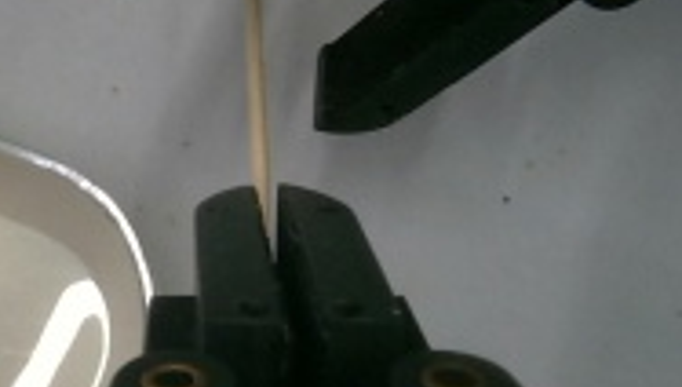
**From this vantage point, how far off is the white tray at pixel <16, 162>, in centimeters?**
12.5 cm

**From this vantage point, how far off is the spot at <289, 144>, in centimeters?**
15.5 cm

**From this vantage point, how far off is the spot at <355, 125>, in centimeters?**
13.4 cm

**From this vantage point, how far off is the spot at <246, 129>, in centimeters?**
15.4 cm

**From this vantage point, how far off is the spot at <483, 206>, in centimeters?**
15.7 cm

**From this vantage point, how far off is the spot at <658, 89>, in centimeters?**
17.3 cm

